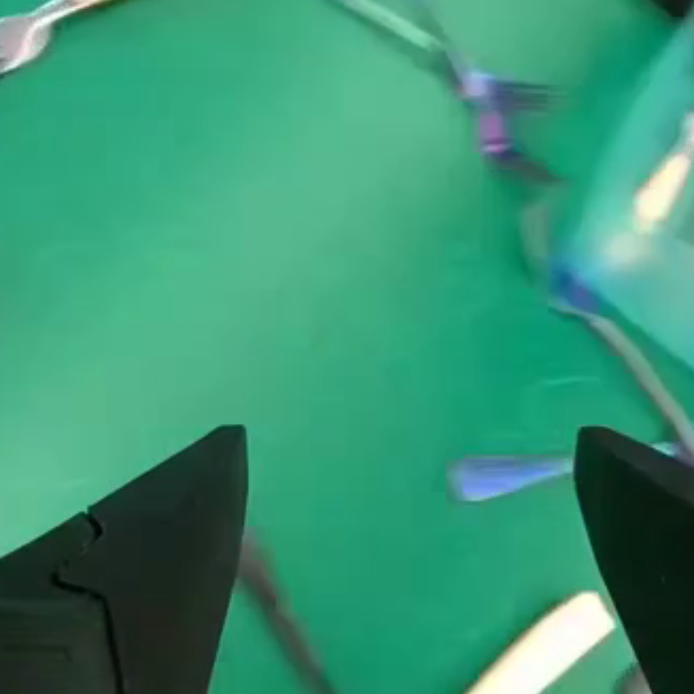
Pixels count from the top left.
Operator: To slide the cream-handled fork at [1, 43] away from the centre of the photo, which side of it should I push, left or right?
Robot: Right
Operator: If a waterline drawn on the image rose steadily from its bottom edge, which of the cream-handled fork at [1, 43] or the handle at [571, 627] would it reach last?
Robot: The cream-handled fork
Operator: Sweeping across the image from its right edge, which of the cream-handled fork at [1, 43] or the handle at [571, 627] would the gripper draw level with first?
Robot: The handle
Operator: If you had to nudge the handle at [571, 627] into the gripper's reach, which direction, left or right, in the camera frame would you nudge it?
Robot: Left
